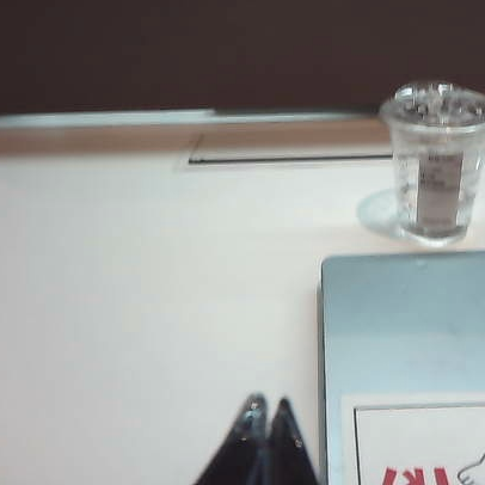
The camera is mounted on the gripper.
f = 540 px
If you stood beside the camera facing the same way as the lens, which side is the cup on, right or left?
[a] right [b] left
a
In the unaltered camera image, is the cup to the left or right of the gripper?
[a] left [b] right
b
